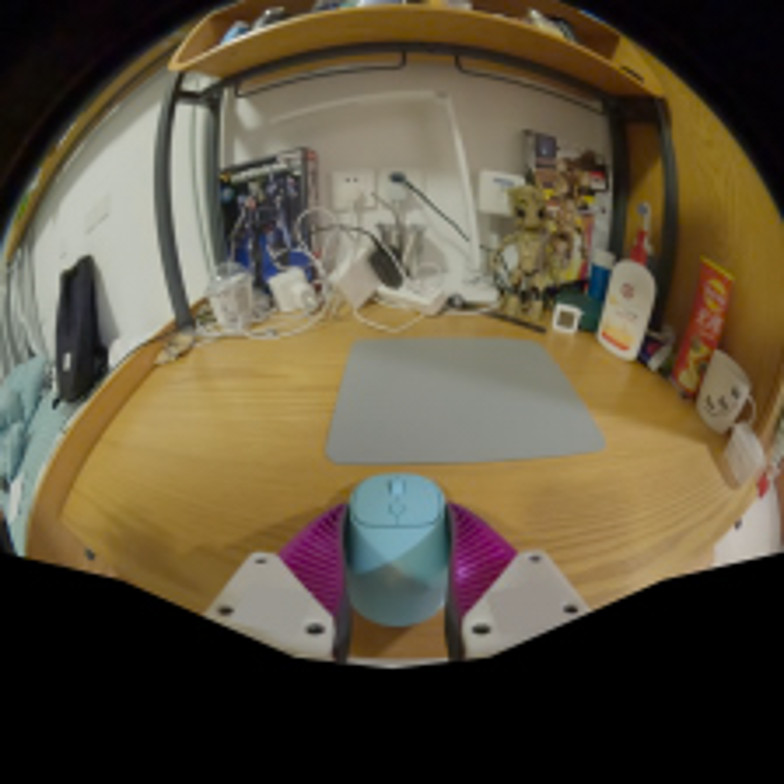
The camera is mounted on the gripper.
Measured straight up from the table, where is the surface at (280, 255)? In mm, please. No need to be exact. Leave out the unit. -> 92
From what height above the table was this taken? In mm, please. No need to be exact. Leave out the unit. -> 194
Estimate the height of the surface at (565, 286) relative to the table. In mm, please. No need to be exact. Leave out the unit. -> 33
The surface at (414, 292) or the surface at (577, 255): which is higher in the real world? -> surface at (577, 255)
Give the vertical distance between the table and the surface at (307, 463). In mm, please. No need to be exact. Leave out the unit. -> 0
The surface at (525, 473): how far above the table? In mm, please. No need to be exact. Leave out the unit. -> 0
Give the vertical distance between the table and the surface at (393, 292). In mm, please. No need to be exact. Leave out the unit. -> 27
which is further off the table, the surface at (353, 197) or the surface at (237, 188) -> surface at (237, 188)
